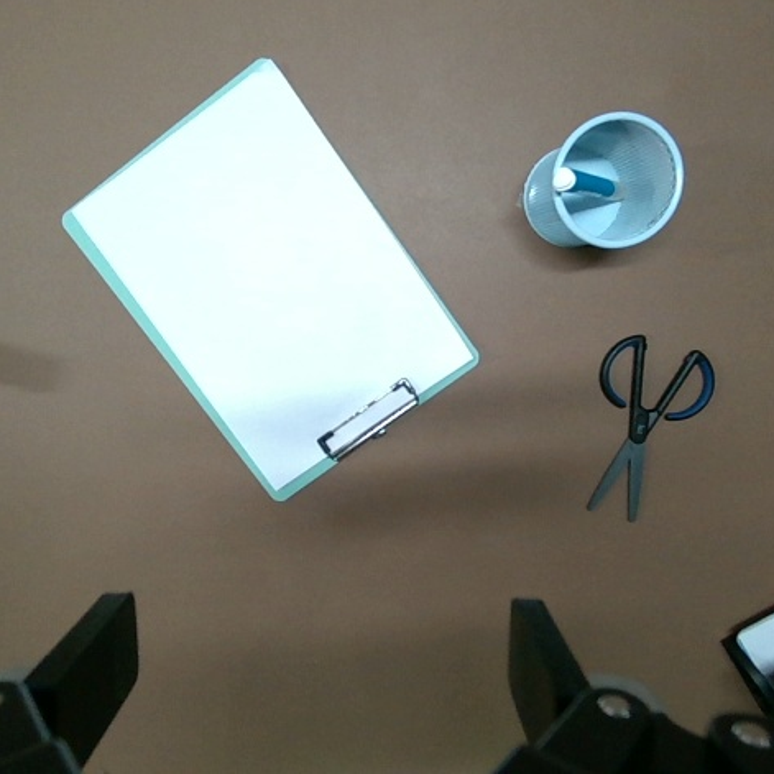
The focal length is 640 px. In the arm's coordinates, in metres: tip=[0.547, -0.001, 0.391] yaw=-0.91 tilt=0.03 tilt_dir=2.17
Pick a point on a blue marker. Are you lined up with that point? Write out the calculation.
Blue marker: at (584, 184)
Where the gripper would land: (366, 400)
Gap right in the picture ≈ 0.158 m
Gap up in the picture ≈ 0.164 m
Picture right, in the arm's axes = (cos(yaw), sin(yaw)) = (cos(-0.91), sin(-0.91)) = (0.614, -0.790)
Picture up, in the arm's axes = (-sin(yaw), cos(yaw)) = (0.790, 0.614)
Move = gap right × picture right + gap up × picture up = 0.158 × (0.614, -0.790) + 0.164 × (0.790, 0.614) = (0.227, -0.024) m
Target = tip + move = (0.547, -0.001) + (0.227, -0.024) = (0.774, -0.025) m
Length of the move = √(0.227² + (-0.024)²) = 0.228 m
Lined up (within 0.02 m)? 0.228 ≥ 0.02, so no
